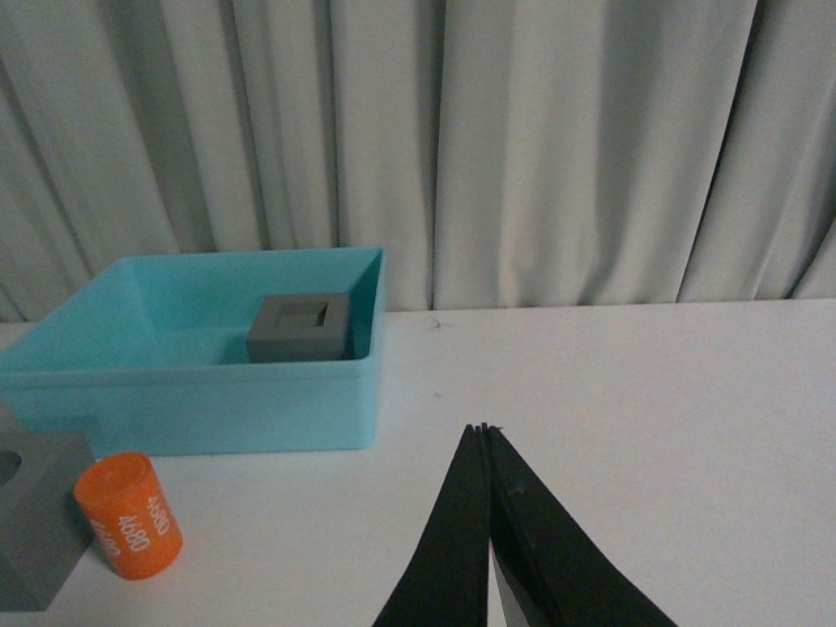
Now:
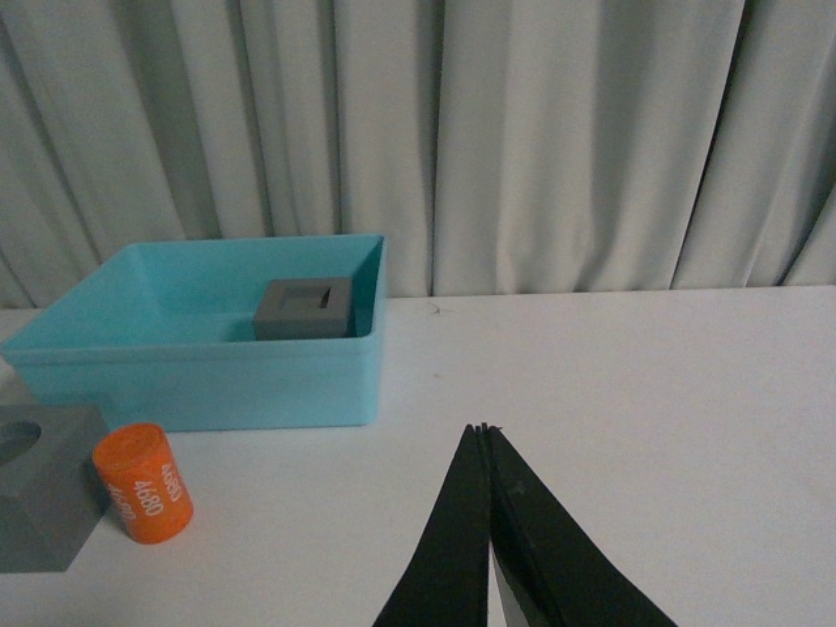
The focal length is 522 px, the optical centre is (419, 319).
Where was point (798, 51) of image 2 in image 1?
[811, 59]
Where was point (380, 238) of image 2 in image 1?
[379, 251]
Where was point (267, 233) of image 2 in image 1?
[262, 245]
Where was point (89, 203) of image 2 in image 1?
[79, 214]
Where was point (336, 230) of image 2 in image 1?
[333, 242]
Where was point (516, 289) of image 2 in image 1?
[519, 302]
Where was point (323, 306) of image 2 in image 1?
[319, 324]
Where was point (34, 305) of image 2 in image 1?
[24, 317]
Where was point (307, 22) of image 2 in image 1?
[303, 30]
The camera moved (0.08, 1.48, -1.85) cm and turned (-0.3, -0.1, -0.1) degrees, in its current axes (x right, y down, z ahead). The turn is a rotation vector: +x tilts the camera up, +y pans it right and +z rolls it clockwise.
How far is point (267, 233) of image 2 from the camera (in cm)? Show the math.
Match in image 1: (262, 245)
Lens distortion: small
With the camera's turn undone = (262, 245) rotated by (0.3, 0.1, 0.1) degrees = (263, 242)
Parallax in y = 242 − 233 = 9 px, too small to triangulate
Depth ≈ 65.3 cm
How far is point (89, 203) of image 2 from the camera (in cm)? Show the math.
Match in image 1: (79, 214)
Lens distortion: small
With the camera's turn undone = (79, 214) rotated by (0.3, 0.1, 0.1) degrees = (80, 211)
Parallax in x = 80 − 89 = -9 px, too small to triangulate
Depth ≈ 61.5 cm
